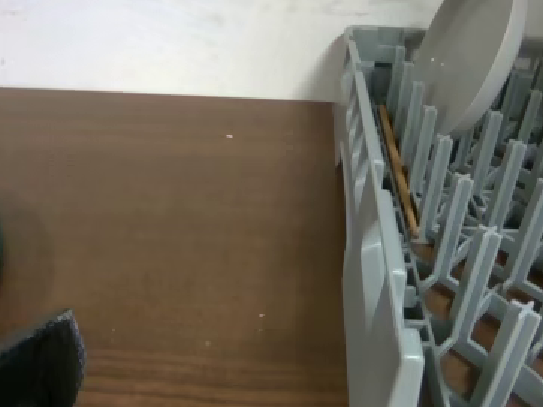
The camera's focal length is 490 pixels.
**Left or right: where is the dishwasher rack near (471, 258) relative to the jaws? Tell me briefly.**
Looks like right.

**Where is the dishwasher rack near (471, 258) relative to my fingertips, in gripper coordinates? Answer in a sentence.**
Go 3.4 in right, 3.4 in down and 5.7 in forward.

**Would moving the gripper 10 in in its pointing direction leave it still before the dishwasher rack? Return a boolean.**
False

